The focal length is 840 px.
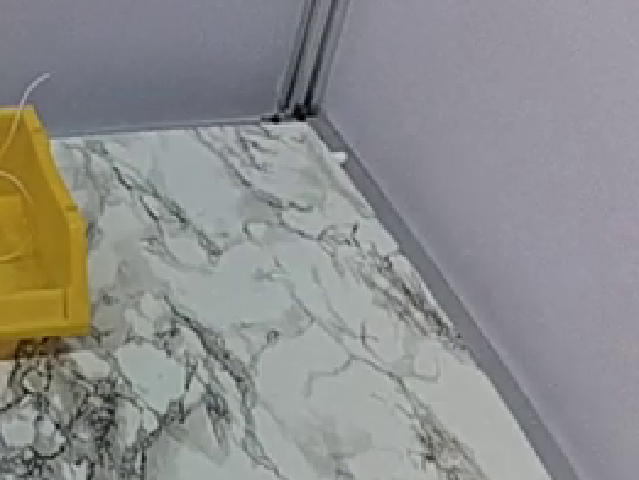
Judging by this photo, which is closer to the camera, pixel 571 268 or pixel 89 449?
pixel 89 449

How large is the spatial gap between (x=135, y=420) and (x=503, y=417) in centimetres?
26.2

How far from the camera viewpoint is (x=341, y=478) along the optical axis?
1.681 feet

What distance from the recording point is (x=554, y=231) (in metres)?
0.589

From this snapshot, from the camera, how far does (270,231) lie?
2.213ft

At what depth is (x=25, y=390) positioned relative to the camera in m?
0.491

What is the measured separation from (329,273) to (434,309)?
3.45 inches

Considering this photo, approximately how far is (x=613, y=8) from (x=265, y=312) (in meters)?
0.319

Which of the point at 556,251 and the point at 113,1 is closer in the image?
the point at 556,251

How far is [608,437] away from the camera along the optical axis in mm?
552

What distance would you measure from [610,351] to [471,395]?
0.352ft

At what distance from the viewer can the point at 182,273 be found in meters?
0.610

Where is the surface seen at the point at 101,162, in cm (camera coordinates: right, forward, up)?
(-18.0, 68.4, 6.5)

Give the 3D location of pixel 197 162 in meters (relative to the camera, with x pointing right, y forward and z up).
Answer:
(-0.104, 0.718, 0.066)

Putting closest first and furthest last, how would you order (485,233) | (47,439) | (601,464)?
(47,439) < (601,464) < (485,233)

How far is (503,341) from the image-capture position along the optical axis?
644 millimetres

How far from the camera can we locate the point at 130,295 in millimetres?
579

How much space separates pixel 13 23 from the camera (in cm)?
67.8

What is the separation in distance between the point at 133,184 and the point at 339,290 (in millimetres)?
187

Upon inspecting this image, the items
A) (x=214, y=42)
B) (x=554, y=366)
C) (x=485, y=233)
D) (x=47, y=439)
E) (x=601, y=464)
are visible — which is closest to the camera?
(x=47, y=439)

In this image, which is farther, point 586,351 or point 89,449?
point 586,351

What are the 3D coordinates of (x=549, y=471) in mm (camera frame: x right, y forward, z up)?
(166, 568, -157)

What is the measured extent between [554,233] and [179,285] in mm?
271
